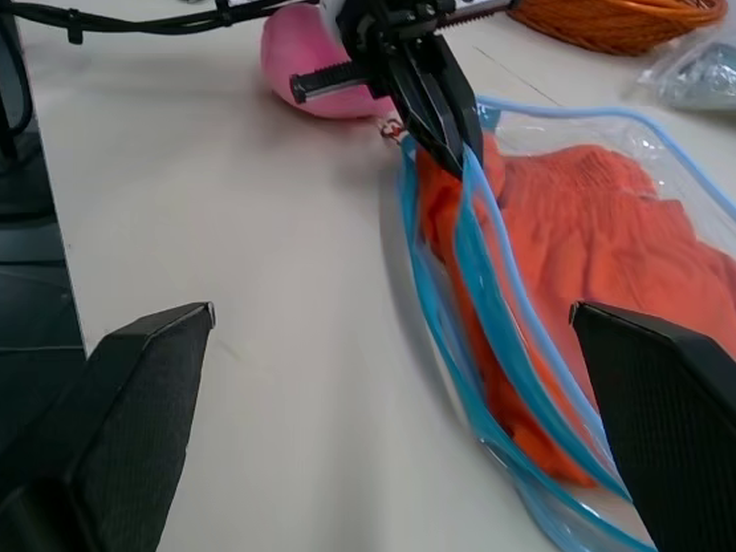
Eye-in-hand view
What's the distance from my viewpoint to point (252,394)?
~18.5 cm

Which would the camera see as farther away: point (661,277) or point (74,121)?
point (74,121)

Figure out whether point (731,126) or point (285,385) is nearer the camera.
point (285,385)

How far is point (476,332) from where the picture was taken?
~21.7 cm

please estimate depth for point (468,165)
~23.2 cm

